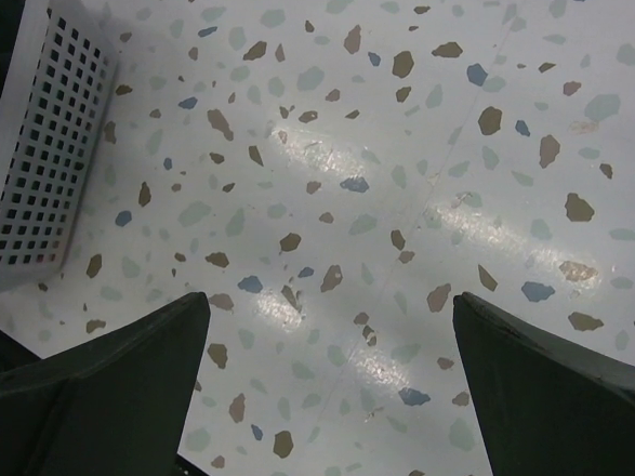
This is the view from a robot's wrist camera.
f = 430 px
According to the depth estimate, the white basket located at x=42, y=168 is 0.29 m from the camera.
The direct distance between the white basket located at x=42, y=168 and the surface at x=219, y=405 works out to 0.20 m.
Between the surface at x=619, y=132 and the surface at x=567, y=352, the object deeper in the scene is the surface at x=619, y=132.
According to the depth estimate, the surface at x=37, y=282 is 0.36 m from the camera.
